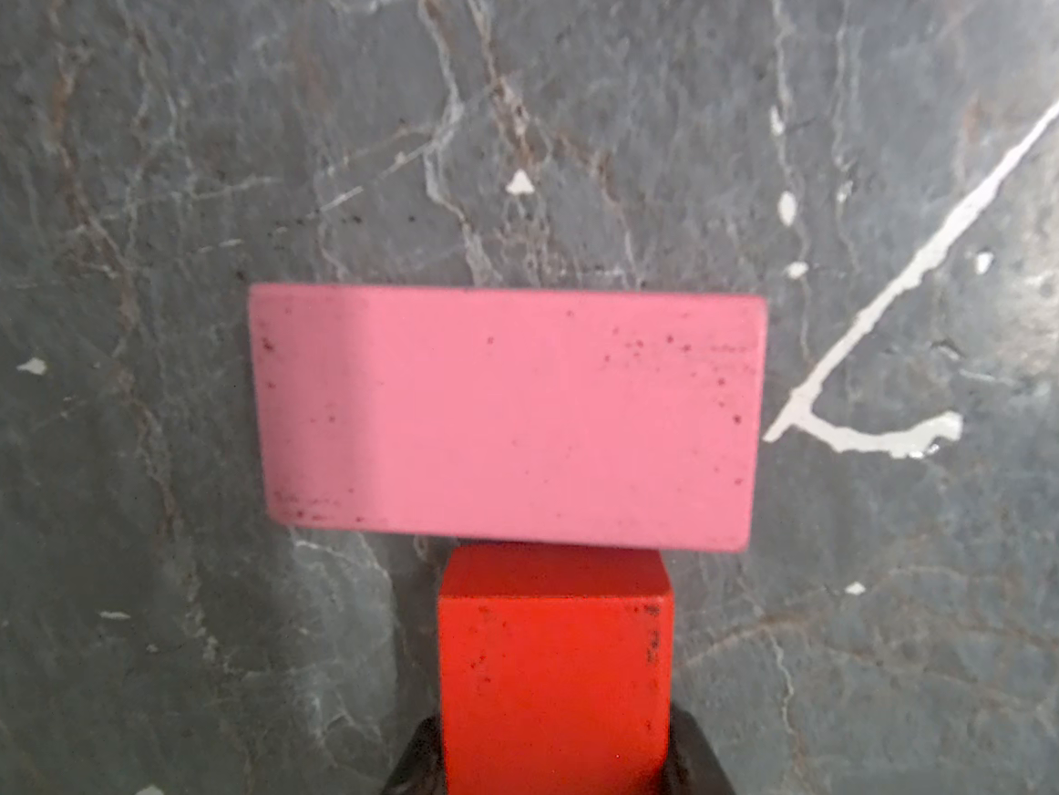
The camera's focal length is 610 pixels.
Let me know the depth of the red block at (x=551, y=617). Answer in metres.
Estimated at 0.074 metres.
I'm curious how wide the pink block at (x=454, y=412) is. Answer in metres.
0.028 metres, roughly.
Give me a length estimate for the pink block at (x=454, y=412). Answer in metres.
About 0.059 metres.
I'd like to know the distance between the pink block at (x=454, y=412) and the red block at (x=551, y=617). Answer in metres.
0.026 metres
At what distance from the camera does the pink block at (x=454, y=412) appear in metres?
Around 0.073 metres.
